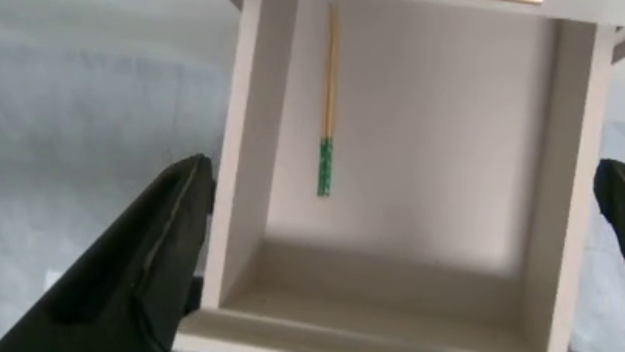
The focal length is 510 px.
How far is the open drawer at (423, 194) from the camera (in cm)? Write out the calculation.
Physical size ~ 35.1 cm
Edge pixels: (220, 161), (585, 222)
Size in the image = sqrt((585 - 220)**2 + (222 - 161)**2) = 370 px
Distance from the camera = focal length * physical size / size in the image = 510 * 35.1 / 370 = 48.4 cm
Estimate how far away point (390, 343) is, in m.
0.485
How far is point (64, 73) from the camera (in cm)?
101.9
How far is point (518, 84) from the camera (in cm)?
59.0
